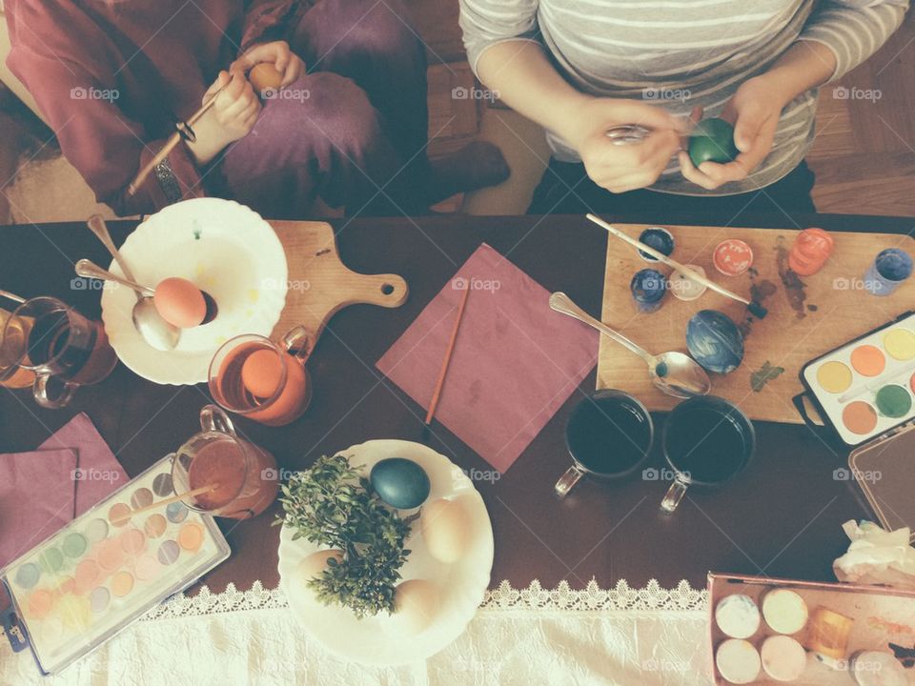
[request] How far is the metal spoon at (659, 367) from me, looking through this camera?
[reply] 0.769 m
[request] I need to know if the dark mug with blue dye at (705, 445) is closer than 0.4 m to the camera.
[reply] no
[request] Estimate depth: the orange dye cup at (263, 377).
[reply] 0.756 m
